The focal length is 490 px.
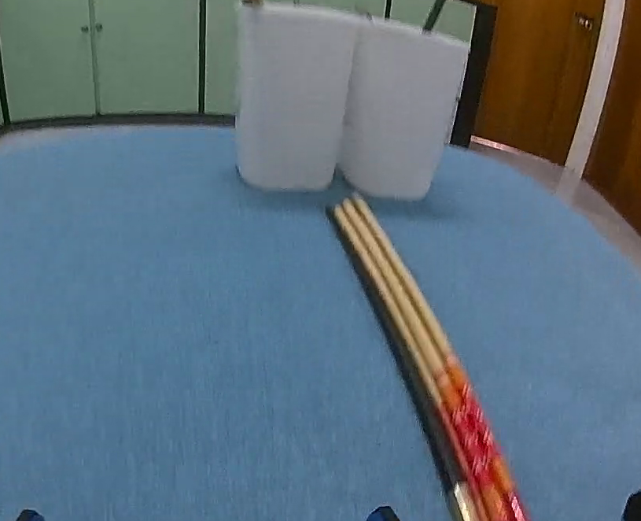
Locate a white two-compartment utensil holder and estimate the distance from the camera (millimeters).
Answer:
(348,100), 308 millimeters

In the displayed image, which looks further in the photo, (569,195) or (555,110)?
(555,110)

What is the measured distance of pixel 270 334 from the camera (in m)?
0.20

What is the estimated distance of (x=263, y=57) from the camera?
271 mm

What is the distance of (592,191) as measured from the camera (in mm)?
2513

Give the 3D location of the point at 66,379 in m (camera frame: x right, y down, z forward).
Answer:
(-0.096, 0.043, 0.160)

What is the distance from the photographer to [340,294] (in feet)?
0.78

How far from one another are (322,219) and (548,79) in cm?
278.8

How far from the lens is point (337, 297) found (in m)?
0.23

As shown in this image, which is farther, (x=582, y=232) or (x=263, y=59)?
(x=582, y=232)

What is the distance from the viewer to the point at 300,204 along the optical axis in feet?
1.02

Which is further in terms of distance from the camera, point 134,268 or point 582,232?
point 582,232

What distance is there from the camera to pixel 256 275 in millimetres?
238

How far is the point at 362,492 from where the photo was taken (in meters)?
0.15

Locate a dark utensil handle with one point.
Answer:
(440,1)

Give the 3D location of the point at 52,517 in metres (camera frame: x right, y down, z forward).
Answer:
(-0.080, 0.076, 0.113)

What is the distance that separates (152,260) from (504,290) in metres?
0.20

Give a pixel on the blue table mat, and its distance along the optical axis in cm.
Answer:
(127, 360), 17.5 cm

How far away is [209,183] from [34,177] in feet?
0.43

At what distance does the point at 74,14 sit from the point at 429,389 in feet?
6.99
